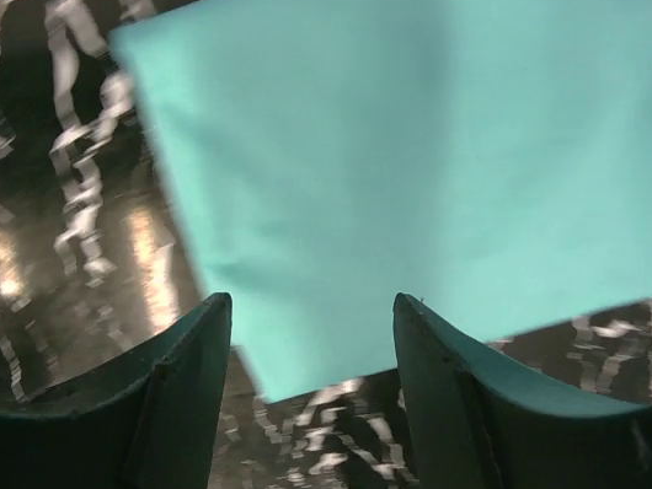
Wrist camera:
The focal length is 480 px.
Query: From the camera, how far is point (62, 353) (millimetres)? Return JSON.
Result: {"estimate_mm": 282}
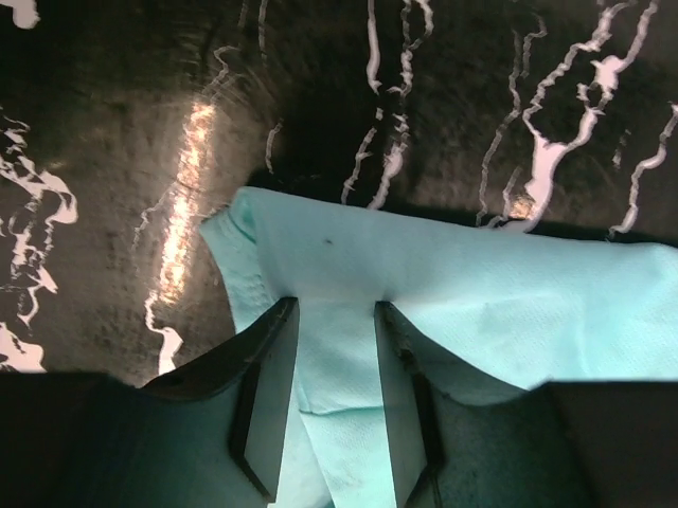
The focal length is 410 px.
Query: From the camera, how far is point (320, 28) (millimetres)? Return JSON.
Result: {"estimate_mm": 117}
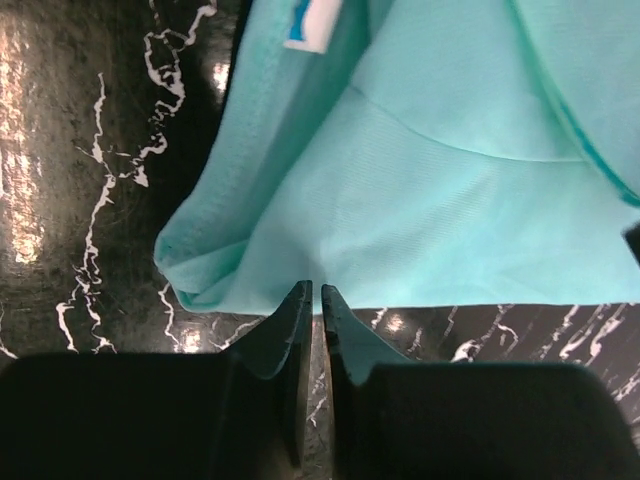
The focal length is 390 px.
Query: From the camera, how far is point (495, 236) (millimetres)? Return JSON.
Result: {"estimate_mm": 183}
